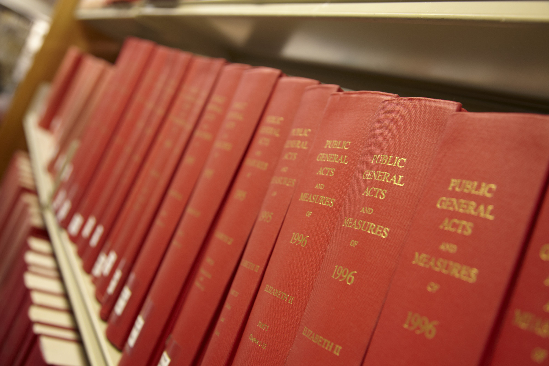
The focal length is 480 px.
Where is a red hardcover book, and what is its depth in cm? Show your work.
Position in the image: (172, 206)
Edges: (113, 342), (236, 63)
Span in pixels = √((236 - 113)² + (342 - 63)²) = 305 px
Actual span ≈ 25.5 cm
Depth = focal length · actual span / span in pixels = 480 · 25.5 / 305 = 40.1 cm
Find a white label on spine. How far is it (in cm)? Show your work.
Position in the image: (135, 331)
Edges: (129, 347), (140, 314)
Span in pixels = √((140 - 129)² + (347 - 314)²) = 35 px
Actual span ≈ 2.7 cm
Depth = focal length · actual span / span in pixels = 480 · 2.7 / 35 = 37.0 cm
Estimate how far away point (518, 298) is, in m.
0.221
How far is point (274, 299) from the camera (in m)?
0.287
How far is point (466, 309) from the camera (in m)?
0.226
